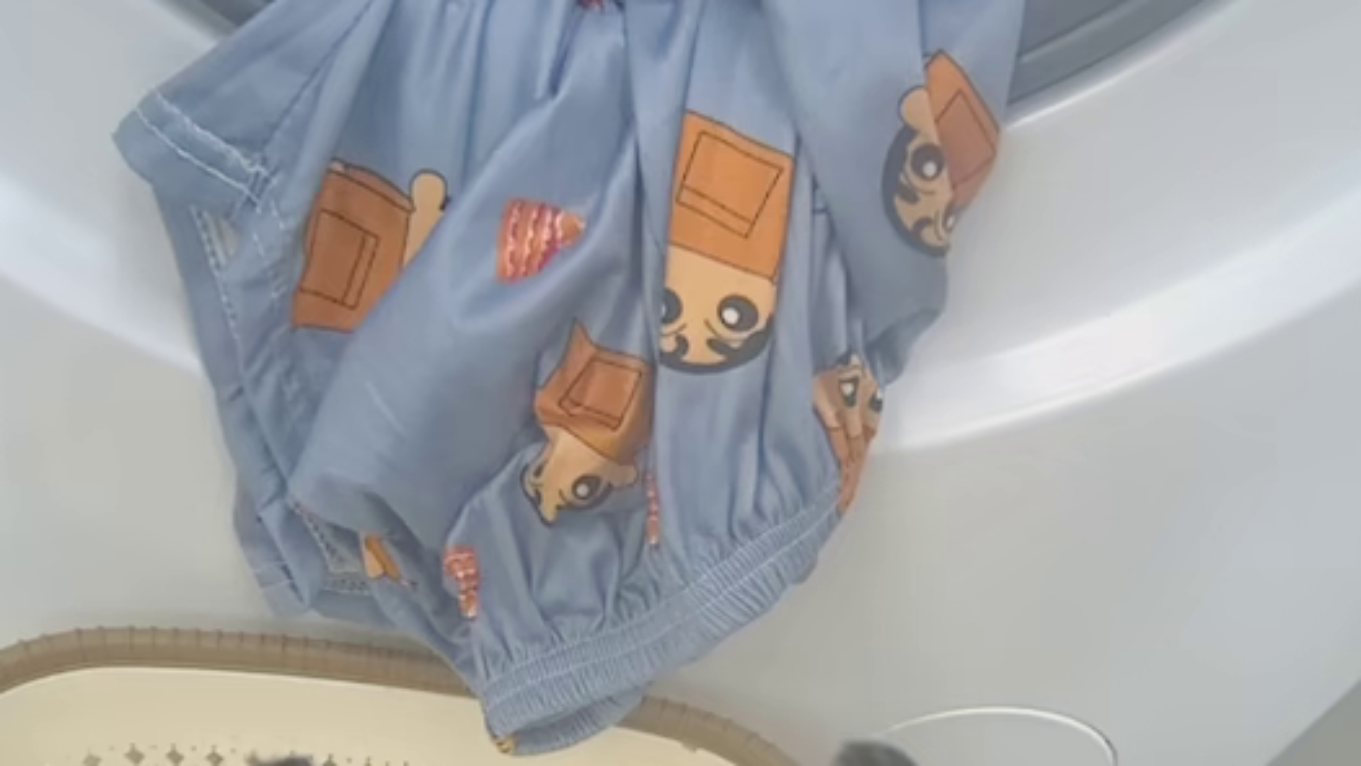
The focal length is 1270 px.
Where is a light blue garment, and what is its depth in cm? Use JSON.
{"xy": [565, 172], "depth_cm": 26.3}
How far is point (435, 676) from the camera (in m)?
0.39
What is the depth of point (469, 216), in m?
0.26
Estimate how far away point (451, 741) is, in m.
0.40
